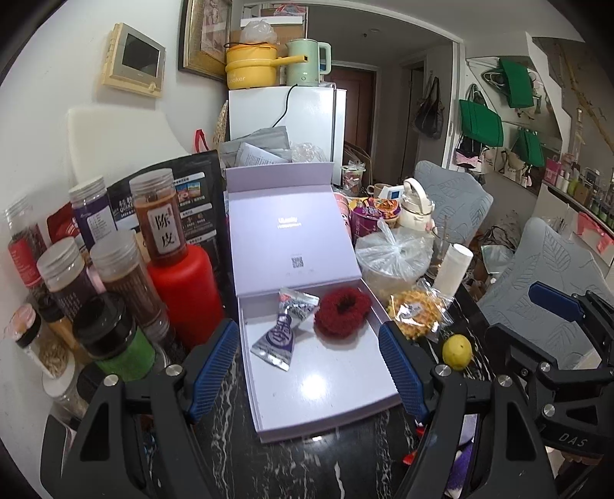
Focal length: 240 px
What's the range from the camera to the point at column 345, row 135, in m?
3.468 metres.
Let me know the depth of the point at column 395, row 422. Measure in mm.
250 millimetres.
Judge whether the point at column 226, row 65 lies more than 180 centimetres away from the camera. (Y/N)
N.
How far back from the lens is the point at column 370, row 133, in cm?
338.7 centimetres.
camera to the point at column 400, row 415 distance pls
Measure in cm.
25.7 centimetres.
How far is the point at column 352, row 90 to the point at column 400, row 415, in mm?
4061 millimetres.
